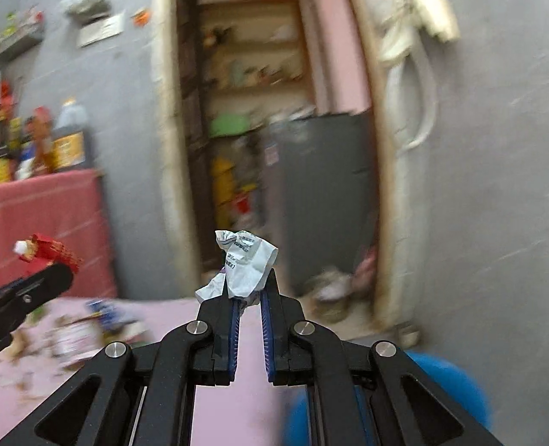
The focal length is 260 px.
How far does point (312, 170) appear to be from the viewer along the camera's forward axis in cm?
114.1

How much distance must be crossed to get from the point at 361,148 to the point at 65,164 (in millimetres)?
1186

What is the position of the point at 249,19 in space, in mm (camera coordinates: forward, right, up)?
(1733, -164, 1712)

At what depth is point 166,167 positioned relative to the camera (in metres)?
0.725

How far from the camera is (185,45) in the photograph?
1302 millimetres

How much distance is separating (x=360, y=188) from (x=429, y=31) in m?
0.771

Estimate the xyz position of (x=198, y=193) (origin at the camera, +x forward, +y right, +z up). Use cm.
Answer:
(149.3, -44.1, 17.1)

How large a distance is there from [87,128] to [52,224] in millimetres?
361

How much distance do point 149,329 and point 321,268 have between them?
103.2 cm

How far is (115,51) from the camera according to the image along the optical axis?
59.9 centimetres

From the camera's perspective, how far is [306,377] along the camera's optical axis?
68 millimetres

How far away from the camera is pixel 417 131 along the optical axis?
29.46 inches

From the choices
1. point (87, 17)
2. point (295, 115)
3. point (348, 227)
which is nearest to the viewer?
point (87, 17)

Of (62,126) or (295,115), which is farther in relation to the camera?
(295,115)

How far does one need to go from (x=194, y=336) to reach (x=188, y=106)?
1588 mm

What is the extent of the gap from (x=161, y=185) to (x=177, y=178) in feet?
0.174

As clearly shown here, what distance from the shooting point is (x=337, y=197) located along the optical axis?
1186 millimetres

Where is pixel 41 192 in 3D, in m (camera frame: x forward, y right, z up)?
(0.398, -0.496, 0.058)

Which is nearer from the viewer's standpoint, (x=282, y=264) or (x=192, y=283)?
(x=192, y=283)

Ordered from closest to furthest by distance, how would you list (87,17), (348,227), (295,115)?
(87,17), (348,227), (295,115)

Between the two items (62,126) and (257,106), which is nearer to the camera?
(62,126)

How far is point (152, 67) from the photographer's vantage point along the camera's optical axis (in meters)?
0.640

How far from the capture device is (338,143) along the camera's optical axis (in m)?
1.132
